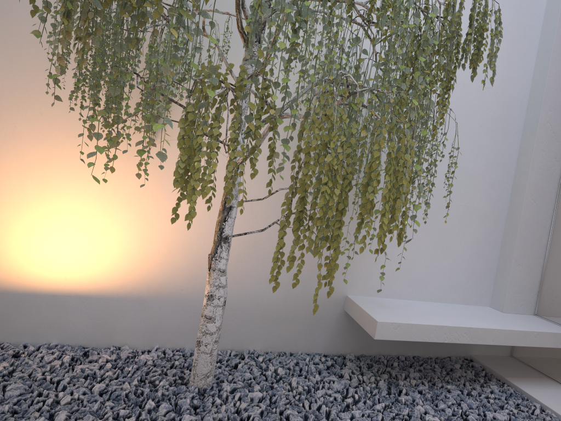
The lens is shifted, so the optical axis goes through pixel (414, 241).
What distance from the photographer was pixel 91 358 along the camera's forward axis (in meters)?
2.43

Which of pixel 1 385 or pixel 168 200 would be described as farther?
pixel 168 200

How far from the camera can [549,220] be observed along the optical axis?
351 centimetres

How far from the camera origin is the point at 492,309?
11.5 feet

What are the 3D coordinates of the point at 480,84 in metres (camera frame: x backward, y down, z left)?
(-3.37, -1.15, -0.49)

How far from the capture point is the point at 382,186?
3.17m

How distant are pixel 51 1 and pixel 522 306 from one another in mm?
3430

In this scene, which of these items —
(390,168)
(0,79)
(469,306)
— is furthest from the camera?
(469,306)

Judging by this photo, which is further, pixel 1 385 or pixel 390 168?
pixel 1 385

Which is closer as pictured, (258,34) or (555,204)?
(258,34)

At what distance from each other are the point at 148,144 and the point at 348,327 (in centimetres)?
182

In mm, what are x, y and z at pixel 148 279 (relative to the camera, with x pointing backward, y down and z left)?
(-2694, 223, 1525)

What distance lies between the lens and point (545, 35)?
3.45 metres

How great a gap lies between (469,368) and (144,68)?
109 inches

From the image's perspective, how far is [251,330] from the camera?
295 cm

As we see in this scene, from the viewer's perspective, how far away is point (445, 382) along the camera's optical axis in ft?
9.74

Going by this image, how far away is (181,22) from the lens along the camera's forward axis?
1.58 metres

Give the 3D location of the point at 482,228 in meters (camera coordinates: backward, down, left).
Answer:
(-3.51, -0.10, -0.55)

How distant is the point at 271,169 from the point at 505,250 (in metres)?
2.28

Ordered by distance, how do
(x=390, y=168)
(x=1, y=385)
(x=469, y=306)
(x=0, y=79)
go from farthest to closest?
(x=469, y=306)
(x=0, y=79)
(x=1, y=385)
(x=390, y=168)

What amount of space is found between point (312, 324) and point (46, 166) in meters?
1.73

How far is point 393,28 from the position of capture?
5.51 ft

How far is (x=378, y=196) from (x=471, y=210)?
2.44 feet
